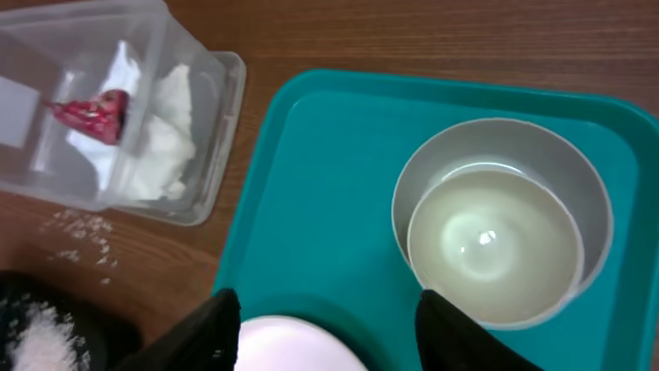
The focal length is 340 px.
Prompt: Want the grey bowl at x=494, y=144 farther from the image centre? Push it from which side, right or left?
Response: left

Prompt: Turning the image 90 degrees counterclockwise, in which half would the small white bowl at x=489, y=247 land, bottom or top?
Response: top

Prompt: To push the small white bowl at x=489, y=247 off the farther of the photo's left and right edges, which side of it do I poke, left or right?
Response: right

